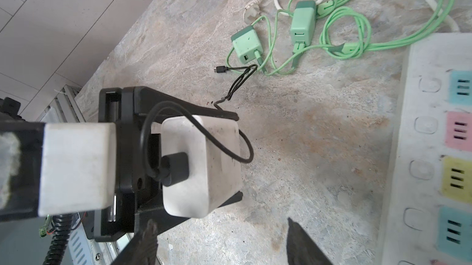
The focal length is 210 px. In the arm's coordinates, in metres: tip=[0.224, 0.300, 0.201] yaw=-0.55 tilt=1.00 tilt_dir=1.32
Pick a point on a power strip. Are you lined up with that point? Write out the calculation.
Power strip: at (449, 241)
Going straight down, the gripper lands at: (283, 230)
Error right in the picture ≈ 0.137 m
Error up in the picture ≈ -0.007 m
Picture right, in the arm's axes = (cos(yaw), sin(yaw)) = (cos(-0.55), sin(-0.55)) = (0.853, -0.523)
Picture up, in the arm's axes = (-sin(yaw), cos(yaw)) = (0.523, 0.853)
Move = error right · picture right + error up · picture up = 0.137 · (0.853, -0.523) + (-0.007) · (0.523, 0.853) = (0.113, -0.078) m
New position = tip + move = (0.224, 0.300) + (0.113, -0.078) = (0.337, 0.222) m
Length of the move = √(0.113² + (-0.078)²) = 0.137 m
Lined up (within 0.02 m)? 0.137 ≥ 0.02, so no
